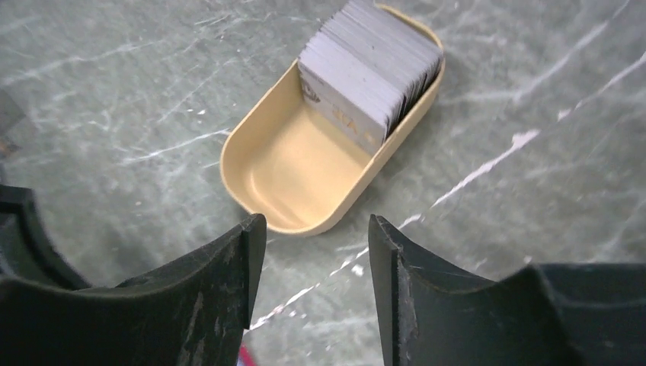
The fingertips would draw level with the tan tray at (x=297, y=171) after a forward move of 10 cm.
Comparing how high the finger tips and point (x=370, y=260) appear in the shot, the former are higher.
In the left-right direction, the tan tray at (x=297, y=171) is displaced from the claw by 2 cm left.
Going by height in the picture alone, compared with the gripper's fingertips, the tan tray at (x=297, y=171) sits higher.
